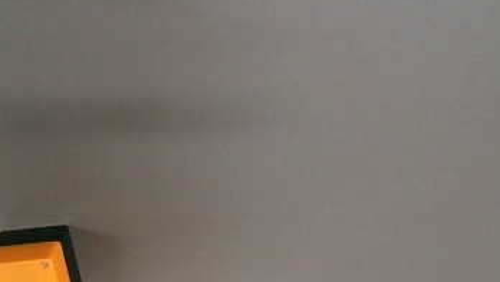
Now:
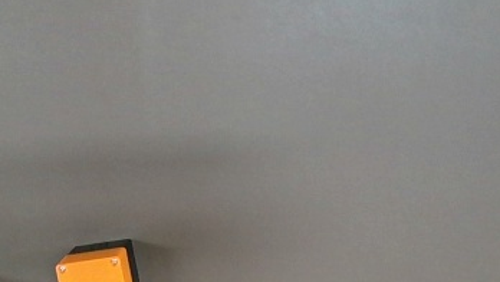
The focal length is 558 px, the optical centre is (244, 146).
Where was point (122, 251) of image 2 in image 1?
[56, 246]
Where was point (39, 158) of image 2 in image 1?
out of view
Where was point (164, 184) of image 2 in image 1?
[107, 167]
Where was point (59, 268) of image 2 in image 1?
out of view
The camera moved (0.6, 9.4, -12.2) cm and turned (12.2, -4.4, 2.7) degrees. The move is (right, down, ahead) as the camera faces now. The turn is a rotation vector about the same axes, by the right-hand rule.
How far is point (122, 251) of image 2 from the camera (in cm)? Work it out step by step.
In image 1: (56, 246)
Lens distortion: small
Without the rotation = (56, 246) rotated by (-12.2, 4.4, -2.7) degrees = (100, 380)
Disparity in y = 380 − 251 = 129 px
Pixels from centre = 380 − 146 = 234 px
Depth = (focal length × move down − pixels from centre × move ahead) / disparity = (558 × 9.4 − 234 × (-12.2)) / 129 = (5245.2 − (-2854.8)) / 129 = 8100 / 129 = 62.8 cm
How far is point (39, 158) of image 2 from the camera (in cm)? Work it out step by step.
In image 1: out of view, so can't triangulate
Depth by eye ≈ 64.8 cm
